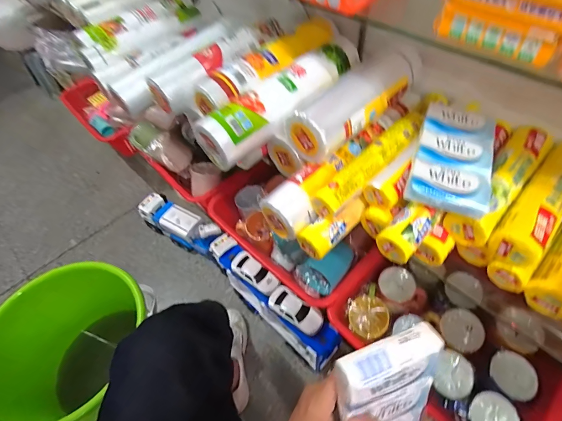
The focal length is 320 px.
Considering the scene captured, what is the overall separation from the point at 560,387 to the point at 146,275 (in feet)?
3.43

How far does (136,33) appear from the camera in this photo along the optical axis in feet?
2.67

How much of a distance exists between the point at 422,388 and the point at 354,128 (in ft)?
1.12

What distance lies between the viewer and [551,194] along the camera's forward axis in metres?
0.39

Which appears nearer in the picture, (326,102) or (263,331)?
(326,102)

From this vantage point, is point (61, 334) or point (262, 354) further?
point (262, 354)

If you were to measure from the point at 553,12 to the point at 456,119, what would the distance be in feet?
0.64

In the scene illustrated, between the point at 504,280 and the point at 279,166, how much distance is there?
38.5 cm

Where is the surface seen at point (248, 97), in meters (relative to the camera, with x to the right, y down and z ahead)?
(-0.048, -0.168, 0.484)

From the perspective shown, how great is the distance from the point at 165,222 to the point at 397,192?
0.80 m

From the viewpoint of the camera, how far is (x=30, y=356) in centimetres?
70.7

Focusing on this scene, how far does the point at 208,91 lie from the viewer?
1.736 feet

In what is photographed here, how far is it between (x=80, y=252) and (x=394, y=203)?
1105 millimetres

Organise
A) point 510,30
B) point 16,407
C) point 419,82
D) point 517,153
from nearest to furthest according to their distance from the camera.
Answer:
point 510,30, point 517,153, point 419,82, point 16,407

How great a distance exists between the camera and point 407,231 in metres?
0.41

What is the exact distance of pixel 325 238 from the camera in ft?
1.49

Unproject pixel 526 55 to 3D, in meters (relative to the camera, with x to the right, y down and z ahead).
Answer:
(0.231, -0.145, 0.295)

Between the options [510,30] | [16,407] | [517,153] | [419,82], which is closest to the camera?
[510,30]

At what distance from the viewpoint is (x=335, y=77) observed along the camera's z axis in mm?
540

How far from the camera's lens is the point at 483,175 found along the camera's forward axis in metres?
0.40

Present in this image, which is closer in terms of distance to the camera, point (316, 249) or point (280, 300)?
point (316, 249)

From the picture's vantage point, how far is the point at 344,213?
0.46 metres

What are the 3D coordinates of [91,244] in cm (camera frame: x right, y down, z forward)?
(-65.8, 12.0, 114.8)
